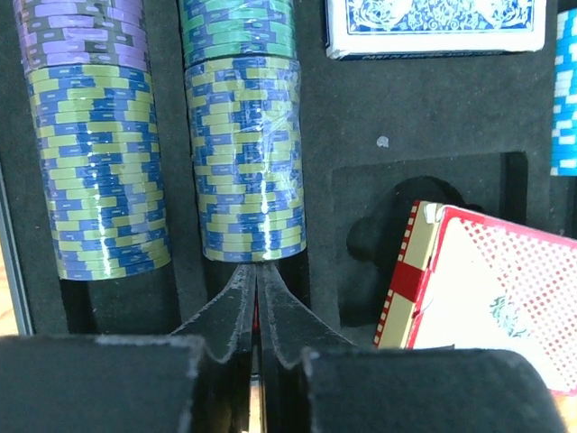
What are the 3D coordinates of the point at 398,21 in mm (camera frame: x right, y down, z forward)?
(39, -71, 144)

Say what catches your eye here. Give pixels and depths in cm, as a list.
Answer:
- blue deck (434, 22): 14.8 cm
- red deck (506, 292): 15.8 cm

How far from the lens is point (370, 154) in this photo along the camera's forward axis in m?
0.156

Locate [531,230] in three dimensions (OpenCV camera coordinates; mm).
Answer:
(94, 6, 158)

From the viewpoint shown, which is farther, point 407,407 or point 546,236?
point 546,236

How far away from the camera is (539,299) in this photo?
6.42 inches

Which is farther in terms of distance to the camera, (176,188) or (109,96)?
(176,188)

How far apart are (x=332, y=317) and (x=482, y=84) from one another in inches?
4.47

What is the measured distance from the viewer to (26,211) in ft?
0.413

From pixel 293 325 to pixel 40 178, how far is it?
0.101 meters

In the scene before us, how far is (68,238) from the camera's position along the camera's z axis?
0.388 ft

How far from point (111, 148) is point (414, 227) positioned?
0.116 metres

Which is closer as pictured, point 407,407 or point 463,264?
point 407,407

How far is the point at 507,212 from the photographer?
18.9cm

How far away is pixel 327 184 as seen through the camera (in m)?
0.153

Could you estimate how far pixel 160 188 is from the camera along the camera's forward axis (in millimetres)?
134

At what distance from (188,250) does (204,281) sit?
1.4 cm

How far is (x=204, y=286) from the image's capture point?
14.7 centimetres
